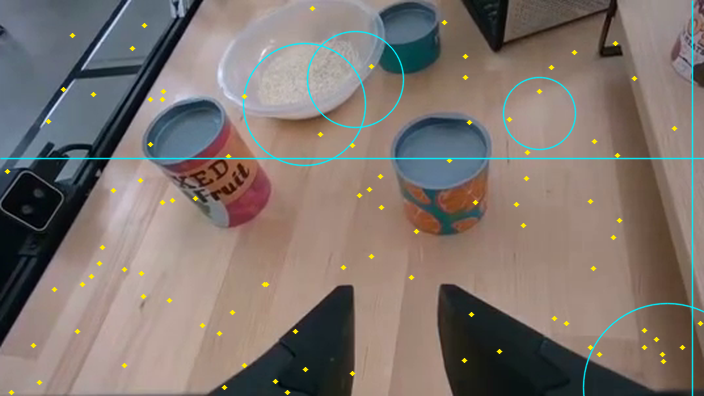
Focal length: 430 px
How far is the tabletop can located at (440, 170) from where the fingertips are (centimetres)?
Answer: Approximately 17.8 centimetres
